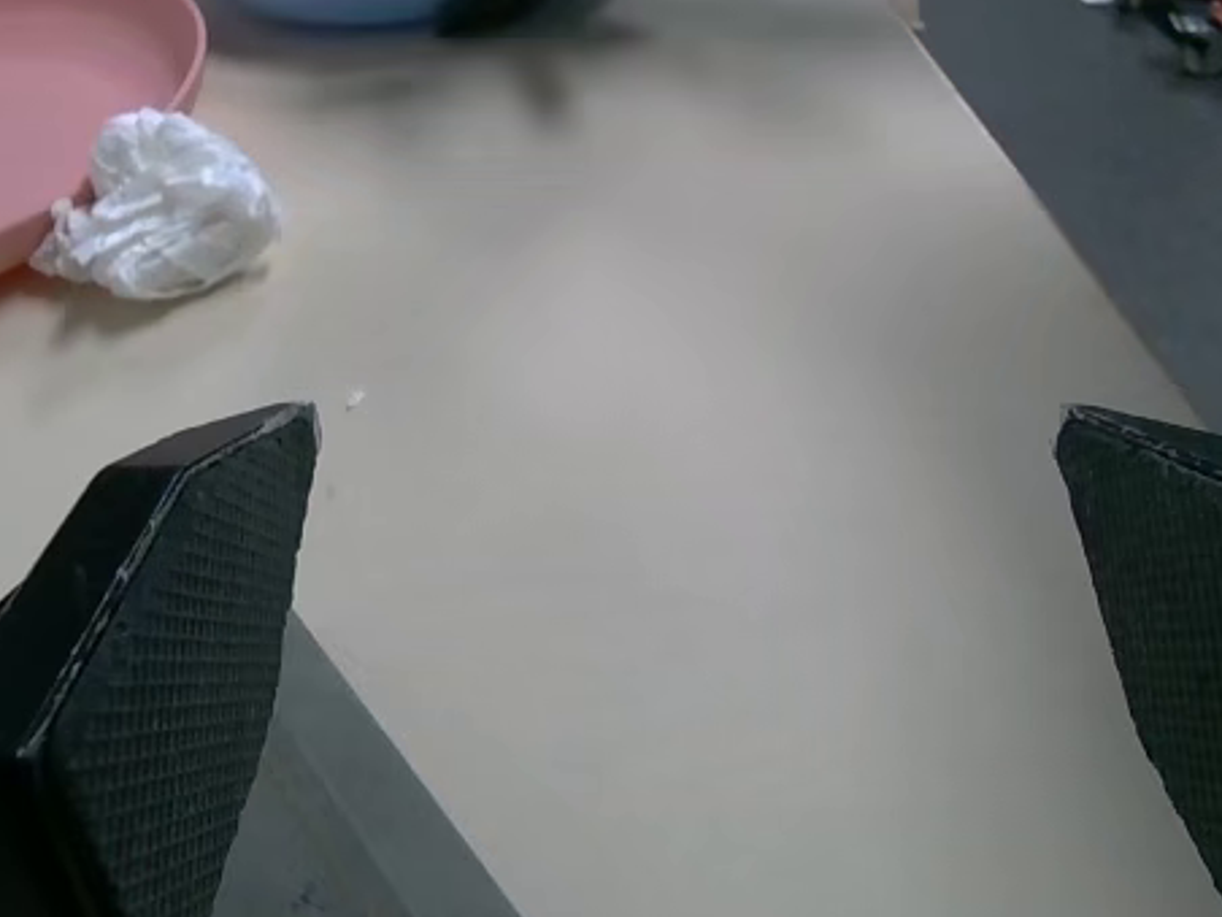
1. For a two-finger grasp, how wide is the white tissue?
Somewhere near 4.9 cm.
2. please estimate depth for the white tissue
It's roughly 29.2 cm from the lens.
